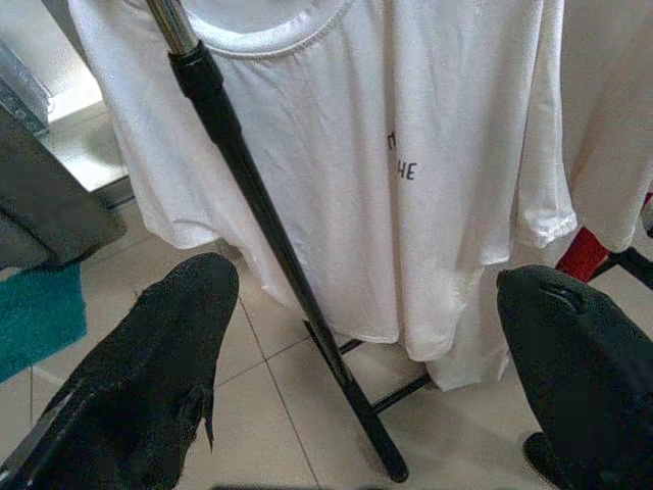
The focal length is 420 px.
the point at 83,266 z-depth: 1.160 m
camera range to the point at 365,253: 0.474 m
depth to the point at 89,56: 0.334 m
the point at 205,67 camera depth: 0.277 m
